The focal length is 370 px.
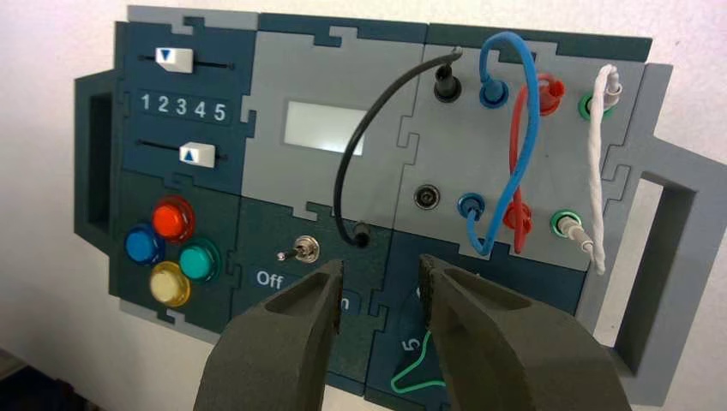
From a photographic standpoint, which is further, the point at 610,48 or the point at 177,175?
the point at 177,175

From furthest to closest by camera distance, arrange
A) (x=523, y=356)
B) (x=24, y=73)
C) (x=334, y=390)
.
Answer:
(x=24, y=73), (x=334, y=390), (x=523, y=356)

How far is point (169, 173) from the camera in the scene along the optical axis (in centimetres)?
24.8

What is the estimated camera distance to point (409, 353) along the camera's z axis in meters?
0.21

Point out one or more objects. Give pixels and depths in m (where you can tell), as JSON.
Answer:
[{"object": "black wire", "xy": [347, 163]}, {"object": "empty black socket", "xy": [426, 197], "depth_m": 0.198}, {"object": "toggle switch", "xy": [304, 250], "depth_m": 0.220}, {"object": "back black socket", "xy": [443, 83], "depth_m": 0.162}]

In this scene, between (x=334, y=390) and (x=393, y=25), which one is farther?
(x=334, y=390)

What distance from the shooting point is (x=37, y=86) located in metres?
0.40

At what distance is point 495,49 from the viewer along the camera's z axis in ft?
0.59

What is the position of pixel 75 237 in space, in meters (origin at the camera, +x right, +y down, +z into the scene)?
(-0.323, 0.038, 0.408)

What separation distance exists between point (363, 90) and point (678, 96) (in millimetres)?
203

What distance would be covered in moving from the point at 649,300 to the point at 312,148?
7.64 inches

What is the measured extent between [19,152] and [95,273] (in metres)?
0.17

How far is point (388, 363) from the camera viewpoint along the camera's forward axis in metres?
0.22

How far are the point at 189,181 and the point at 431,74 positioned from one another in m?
0.17

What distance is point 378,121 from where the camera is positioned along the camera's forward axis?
0.20 meters

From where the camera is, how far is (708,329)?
241 mm

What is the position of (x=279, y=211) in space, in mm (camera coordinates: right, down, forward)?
(-51, 5, 227)

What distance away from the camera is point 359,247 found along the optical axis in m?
0.21
